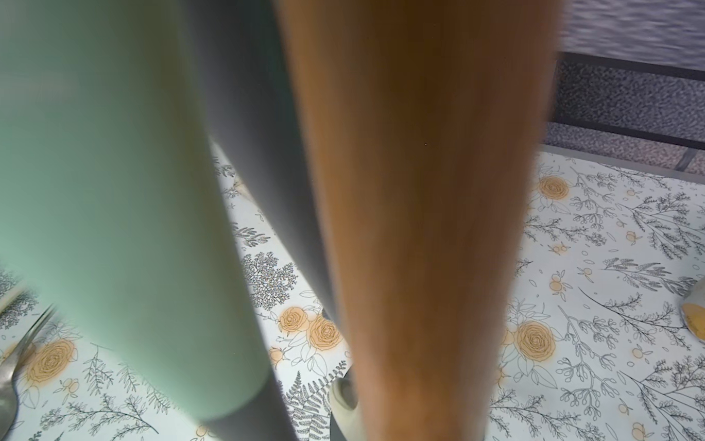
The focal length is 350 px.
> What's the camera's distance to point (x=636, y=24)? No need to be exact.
It's roughly 36 cm from the lens.
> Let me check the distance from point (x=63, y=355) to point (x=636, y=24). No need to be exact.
I'd say 72 cm.
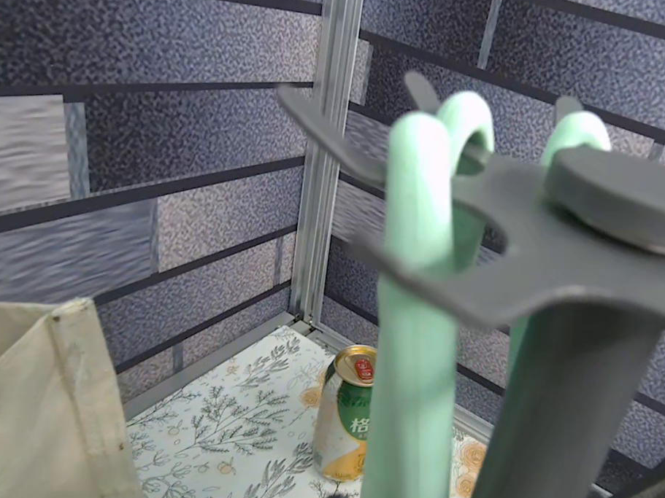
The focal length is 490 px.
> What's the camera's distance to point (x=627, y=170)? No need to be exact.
It's roughly 6 cm from the lens.
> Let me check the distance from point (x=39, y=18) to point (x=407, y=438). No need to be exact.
I'd say 43 cm.
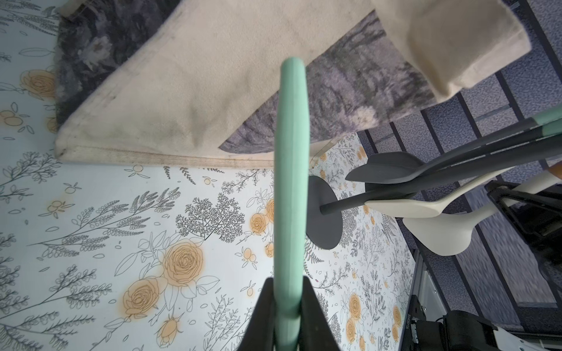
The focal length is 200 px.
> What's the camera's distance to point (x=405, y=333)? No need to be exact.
It's roughly 46 cm from the lens.
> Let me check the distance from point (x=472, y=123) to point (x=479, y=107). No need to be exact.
I'd say 4 cm.
